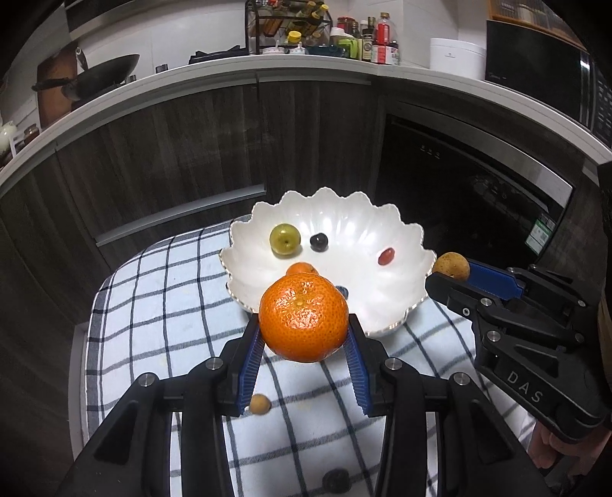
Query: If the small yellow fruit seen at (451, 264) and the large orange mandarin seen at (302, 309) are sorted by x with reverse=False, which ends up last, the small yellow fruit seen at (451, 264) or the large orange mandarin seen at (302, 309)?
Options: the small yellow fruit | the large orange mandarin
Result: the small yellow fruit
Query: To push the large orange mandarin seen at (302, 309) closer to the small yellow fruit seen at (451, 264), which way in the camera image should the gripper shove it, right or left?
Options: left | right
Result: right
